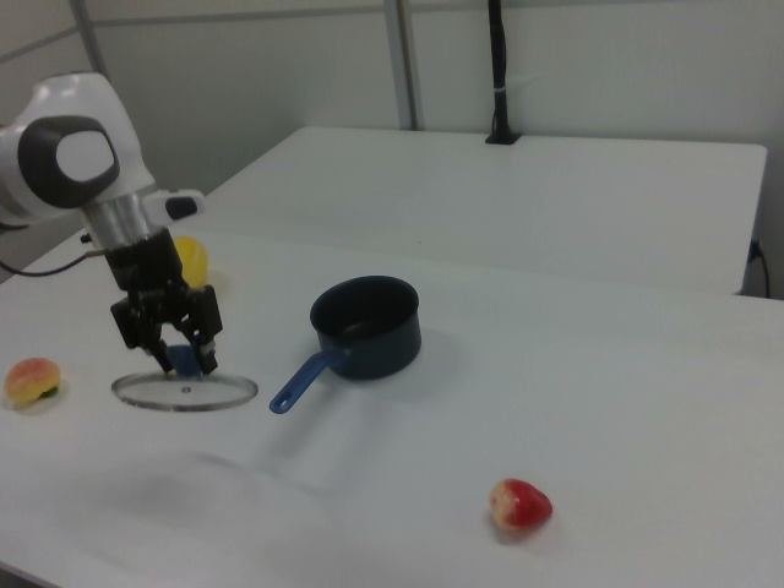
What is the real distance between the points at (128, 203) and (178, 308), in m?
0.131
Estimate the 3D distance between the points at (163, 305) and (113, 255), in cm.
7.7
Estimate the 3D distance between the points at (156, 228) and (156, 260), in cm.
3.6
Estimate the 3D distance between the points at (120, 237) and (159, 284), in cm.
7.2
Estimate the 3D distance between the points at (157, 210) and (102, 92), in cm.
13.2
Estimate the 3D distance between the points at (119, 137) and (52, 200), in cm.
11.7
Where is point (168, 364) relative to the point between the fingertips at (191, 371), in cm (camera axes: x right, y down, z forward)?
-3.0, -0.8, 0.7
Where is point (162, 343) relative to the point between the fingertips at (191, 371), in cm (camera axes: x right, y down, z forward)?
-3.7, -3.4, 0.3
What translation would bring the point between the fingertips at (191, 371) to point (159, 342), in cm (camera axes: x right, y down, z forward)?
-3.9, -3.6, 0.0
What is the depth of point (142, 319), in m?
0.871
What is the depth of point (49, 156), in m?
0.691
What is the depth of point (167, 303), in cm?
85.1
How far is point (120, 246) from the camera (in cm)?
81.9
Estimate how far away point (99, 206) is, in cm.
78.8
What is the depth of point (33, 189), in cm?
69.0
